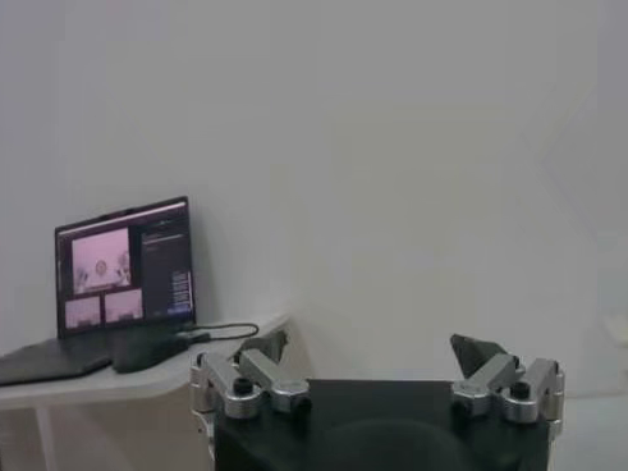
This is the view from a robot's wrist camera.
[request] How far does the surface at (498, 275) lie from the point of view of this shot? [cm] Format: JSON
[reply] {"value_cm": 67.6}
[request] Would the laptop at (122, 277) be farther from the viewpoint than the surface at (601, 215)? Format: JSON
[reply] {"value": true}
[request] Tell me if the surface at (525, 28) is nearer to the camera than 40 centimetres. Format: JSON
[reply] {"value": false}
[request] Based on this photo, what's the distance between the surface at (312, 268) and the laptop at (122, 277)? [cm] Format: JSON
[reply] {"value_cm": 43.2}
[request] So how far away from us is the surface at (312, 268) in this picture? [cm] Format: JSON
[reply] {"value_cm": 80.6}
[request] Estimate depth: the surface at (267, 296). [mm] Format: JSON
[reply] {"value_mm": 844}
